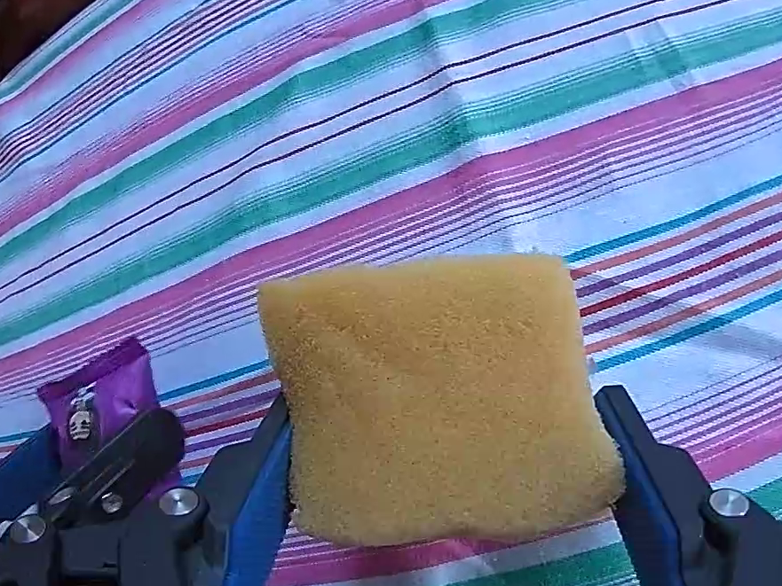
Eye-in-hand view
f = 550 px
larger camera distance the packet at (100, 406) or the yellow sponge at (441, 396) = The packet.
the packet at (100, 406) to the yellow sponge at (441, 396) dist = 123 mm.
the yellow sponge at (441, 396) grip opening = 53 mm.
